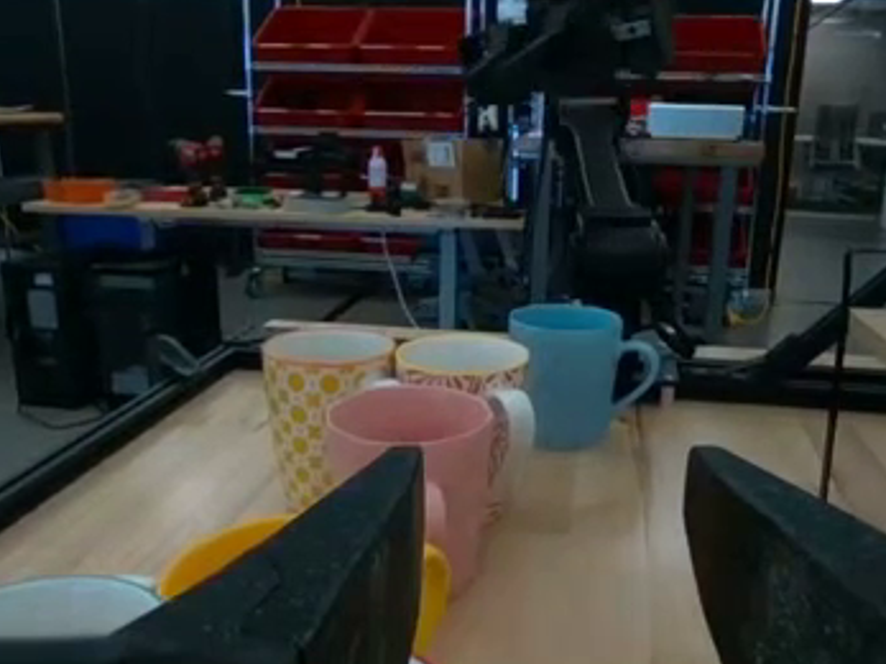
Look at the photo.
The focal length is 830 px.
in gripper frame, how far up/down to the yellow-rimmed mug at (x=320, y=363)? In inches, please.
down by 4.9in

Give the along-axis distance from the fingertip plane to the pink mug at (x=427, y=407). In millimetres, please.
342mm

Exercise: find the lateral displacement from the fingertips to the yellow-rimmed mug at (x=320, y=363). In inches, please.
left by 4.6in

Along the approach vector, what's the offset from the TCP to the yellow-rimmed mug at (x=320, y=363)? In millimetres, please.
373mm

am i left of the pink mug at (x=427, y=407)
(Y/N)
N

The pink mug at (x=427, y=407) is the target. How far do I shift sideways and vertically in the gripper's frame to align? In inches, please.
left by 2.0in / down by 5.5in

